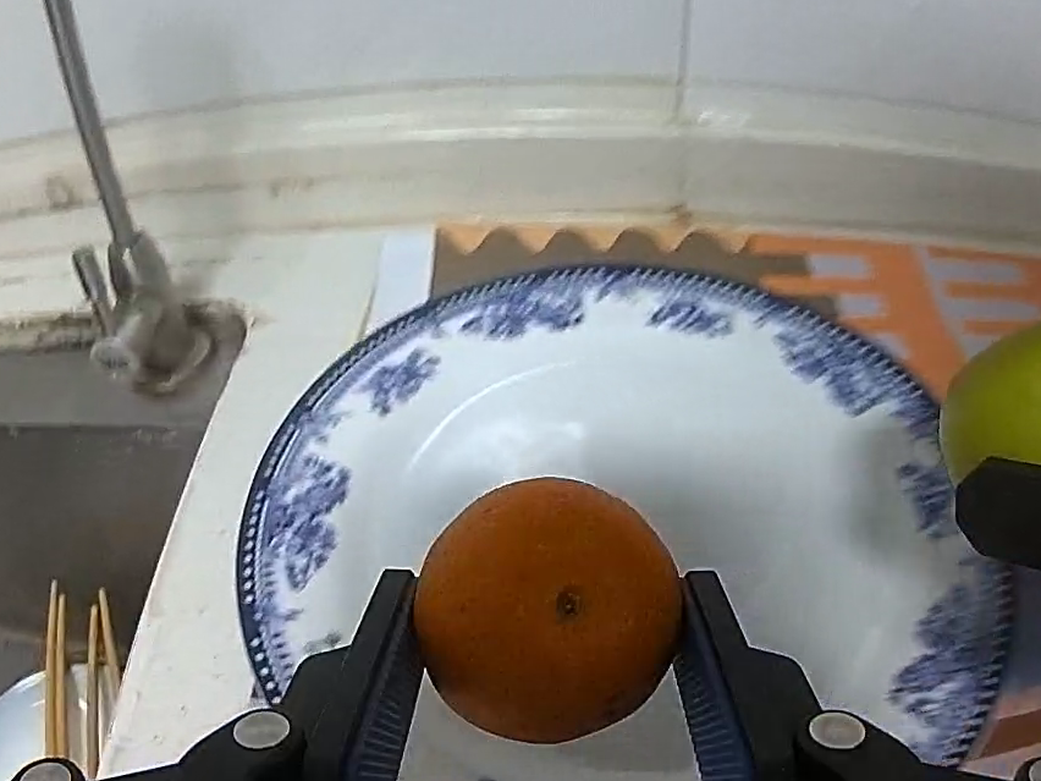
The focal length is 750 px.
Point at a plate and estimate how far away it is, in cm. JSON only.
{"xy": [763, 432], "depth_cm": 23.1}
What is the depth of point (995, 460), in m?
0.117
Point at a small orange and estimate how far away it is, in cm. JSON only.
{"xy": [545, 603], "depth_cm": 9.6}
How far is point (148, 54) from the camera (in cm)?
28.1
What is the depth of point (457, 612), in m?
0.097
